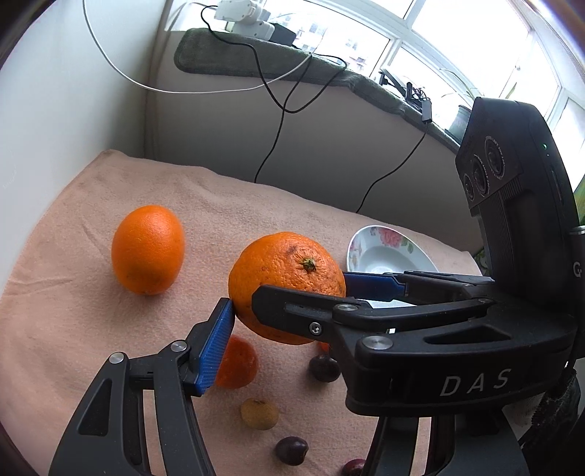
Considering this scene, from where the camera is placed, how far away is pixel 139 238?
0.136 meters

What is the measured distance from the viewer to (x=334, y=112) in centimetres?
34.9

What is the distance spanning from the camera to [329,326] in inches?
2.74

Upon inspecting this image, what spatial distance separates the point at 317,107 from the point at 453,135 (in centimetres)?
42.9

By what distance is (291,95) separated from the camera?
324 mm

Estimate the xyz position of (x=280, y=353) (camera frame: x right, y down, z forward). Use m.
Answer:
(-0.006, 0.094, 0.175)

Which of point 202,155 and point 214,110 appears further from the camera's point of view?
point 202,155

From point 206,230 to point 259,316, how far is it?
0.156m

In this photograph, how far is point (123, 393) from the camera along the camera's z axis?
0.042 m

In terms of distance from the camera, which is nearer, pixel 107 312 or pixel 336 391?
pixel 107 312

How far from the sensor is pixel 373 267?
27.3 cm

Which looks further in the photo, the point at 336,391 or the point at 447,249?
the point at 447,249

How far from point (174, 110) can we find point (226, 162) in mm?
154

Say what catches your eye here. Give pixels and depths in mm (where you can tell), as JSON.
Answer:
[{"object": "tan round fruit", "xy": [260, 413], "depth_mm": 118}, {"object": "mandarin", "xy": [236, 363], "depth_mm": 131}, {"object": "sill", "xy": [291, 59], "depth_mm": 278}, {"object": "peach-pink fleece cloth", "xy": [73, 311]}]

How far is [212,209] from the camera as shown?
0.808 feet

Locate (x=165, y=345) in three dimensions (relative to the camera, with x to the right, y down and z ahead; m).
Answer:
(-0.095, 0.080, 0.143)

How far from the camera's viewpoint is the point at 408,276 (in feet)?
0.408

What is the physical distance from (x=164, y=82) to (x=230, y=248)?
0.349 meters
